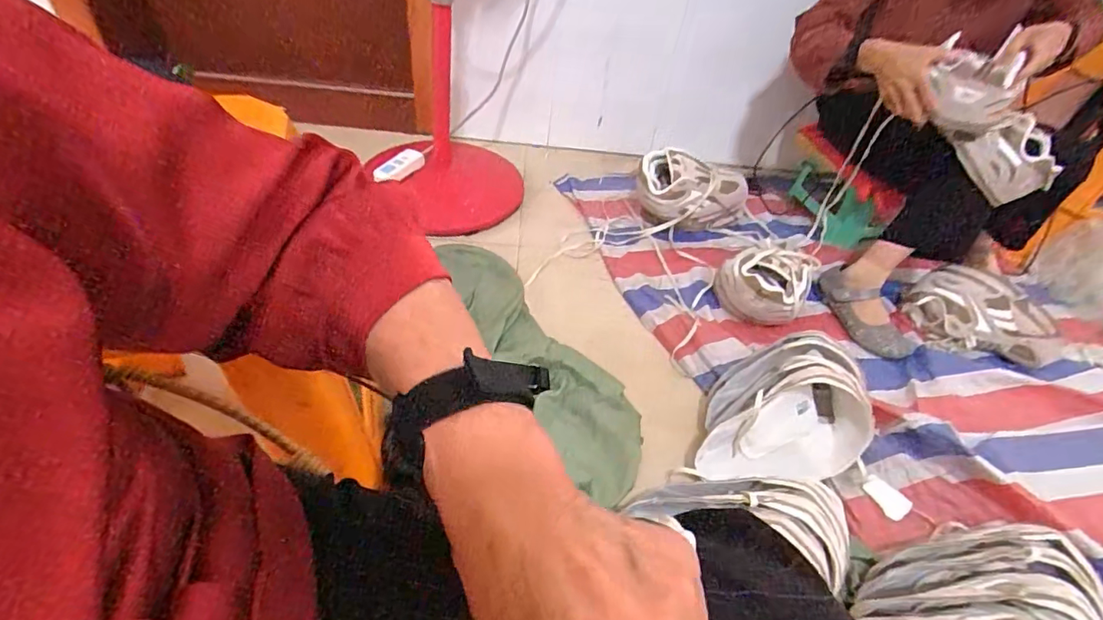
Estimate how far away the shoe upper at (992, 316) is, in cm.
104.3
